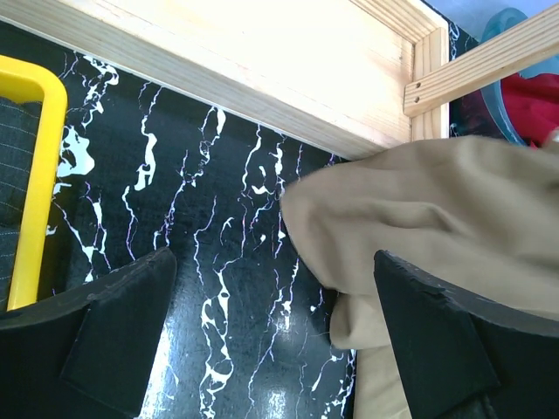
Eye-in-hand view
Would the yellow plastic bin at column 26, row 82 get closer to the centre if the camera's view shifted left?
Yes.
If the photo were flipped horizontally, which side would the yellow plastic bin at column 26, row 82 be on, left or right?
Right.
